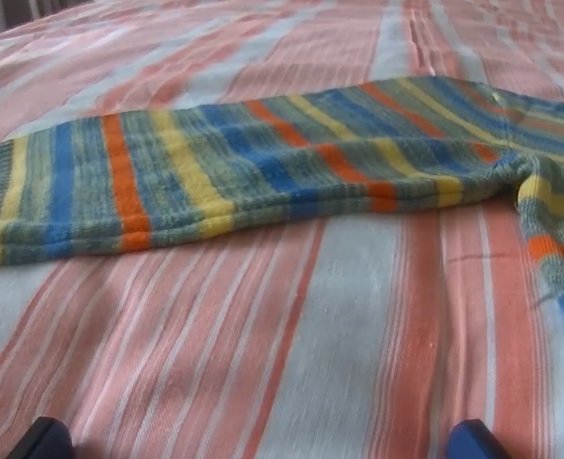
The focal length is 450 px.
Operator: How far away from the viewer does pixel [158, 317] sit? Answer in centimetres. Number only.
Robot: 12.5
Operator: Taking 20 cm as the threshold, is pixel [76, 339] beyond it from the camera? Write 1 for yes and 0 for no.
Robot: 0
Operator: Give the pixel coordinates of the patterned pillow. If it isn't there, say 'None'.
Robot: None
